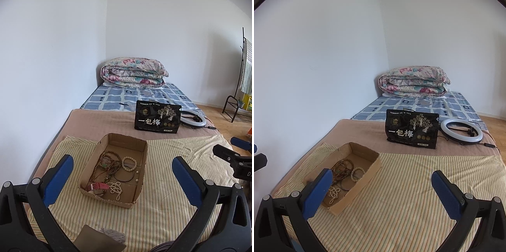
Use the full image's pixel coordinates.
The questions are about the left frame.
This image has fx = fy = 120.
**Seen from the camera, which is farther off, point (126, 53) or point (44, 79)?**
point (126, 53)

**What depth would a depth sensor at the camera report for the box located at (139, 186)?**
31.8 centimeters

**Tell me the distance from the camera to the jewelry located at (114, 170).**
39.9 centimeters

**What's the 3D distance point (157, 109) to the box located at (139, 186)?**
38.1 centimeters

